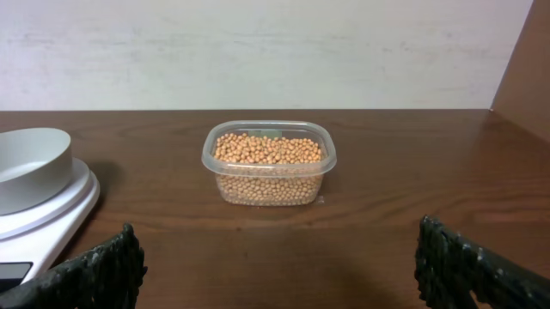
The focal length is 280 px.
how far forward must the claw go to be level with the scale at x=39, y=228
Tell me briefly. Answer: 14.6 cm ahead.
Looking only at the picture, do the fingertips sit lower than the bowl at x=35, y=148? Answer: Yes.
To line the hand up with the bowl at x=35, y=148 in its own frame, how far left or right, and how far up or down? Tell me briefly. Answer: You'd move 28.0 cm left and 5.9 cm down.
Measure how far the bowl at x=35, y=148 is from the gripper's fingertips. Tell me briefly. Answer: That's about 36.3 cm.
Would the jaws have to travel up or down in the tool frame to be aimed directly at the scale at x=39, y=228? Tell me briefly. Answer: The gripper should go down.
